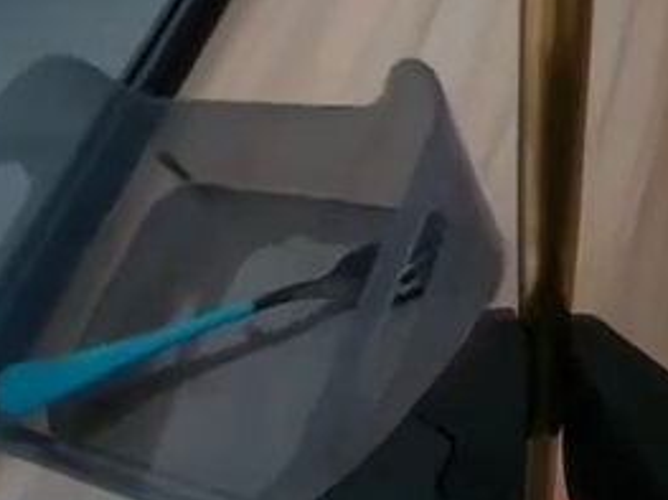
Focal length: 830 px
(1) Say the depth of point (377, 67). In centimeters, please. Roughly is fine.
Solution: roughly 37 cm
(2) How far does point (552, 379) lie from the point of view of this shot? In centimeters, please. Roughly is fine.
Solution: roughly 10 cm
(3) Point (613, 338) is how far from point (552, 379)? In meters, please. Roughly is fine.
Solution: roughly 0.01 m
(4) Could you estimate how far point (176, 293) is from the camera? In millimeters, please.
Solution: roughly 355 mm
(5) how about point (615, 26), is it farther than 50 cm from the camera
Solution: nope
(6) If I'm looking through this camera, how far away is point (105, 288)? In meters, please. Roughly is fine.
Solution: roughly 0.38 m
